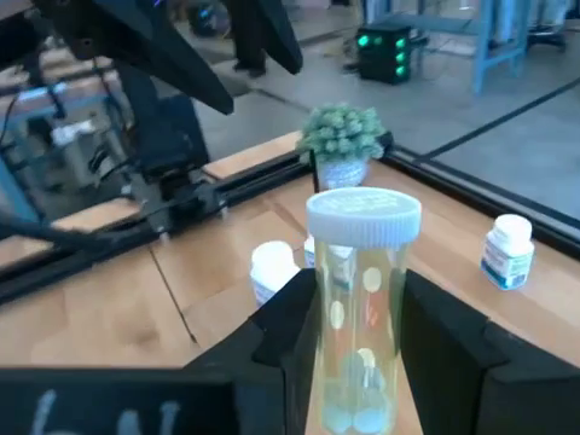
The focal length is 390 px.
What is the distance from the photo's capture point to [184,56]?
0.160 m

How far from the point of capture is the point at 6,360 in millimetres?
509

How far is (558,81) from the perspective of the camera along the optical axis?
10.458 ft

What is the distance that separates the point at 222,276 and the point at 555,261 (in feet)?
1.484

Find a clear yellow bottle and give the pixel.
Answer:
(358, 317)

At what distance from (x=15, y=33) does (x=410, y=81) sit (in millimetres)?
3987

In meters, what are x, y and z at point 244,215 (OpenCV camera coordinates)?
(-0.077, -0.003, 0.687)

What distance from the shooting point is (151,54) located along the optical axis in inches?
6.44

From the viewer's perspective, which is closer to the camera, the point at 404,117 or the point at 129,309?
the point at 129,309

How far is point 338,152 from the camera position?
629mm

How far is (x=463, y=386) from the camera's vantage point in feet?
0.204

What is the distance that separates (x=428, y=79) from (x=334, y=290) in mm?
4110

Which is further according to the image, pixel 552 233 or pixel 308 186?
pixel 308 186

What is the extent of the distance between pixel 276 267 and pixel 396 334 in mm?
289

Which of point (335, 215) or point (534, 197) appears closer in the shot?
point (335, 215)

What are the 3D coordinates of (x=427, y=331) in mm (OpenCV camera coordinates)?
(28, 23, 76)

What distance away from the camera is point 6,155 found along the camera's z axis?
71.25 inches

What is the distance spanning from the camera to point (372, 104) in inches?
132.81
